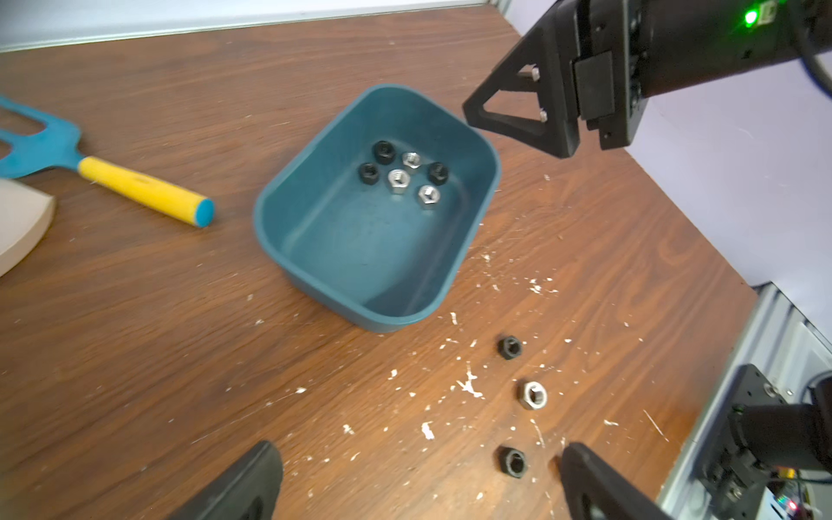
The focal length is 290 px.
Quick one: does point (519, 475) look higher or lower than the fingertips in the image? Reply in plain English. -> Point (519, 475) is lower in the image.
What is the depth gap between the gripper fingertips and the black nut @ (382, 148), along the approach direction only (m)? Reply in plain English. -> For the fingertips to be even with the black nut @ (382, 148), the arm must advance 0.325 metres.
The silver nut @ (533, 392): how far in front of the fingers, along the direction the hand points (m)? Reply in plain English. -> The silver nut @ (533, 392) lies ahead of the gripper tips, along the gripper axis, by 0.156 metres.
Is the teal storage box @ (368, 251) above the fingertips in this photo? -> Yes.
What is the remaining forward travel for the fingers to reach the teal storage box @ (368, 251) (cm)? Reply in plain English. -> The axial distance from the jaws to the teal storage box @ (368, 251) is 22.5 centimetres.
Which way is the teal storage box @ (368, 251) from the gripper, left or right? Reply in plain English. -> To center on the teal storage box @ (368, 251), the arm must translate left.
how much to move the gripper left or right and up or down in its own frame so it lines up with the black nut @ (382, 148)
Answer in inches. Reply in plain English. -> The sideways and vertical offset from the gripper's axis to the black nut @ (382, 148) is 1.6 inches to the left and 2.5 inches up.
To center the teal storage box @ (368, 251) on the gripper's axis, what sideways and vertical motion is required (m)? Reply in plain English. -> The sideways and vertical offset from the gripper's axis to the teal storage box @ (368, 251) is 0.050 metres to the left and 0.024 metres down.
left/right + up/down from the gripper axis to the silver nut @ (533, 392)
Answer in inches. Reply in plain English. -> In gripper coordinates, pointing the fingers straight at the silver nut @ (533, 392) calls for a shift of 4.7 inches to the right and 5.5 inches down.
